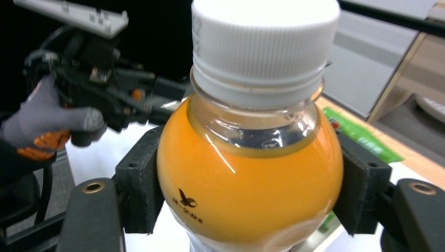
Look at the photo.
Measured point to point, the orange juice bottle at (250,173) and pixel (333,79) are 168.0 cm apart.
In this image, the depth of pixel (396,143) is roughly 48.9 cm.
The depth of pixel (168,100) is 30.8 cm.
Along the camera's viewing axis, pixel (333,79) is 153.1 cm out.
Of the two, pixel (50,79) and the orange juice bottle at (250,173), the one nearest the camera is the orange juice bottle at (250,173).
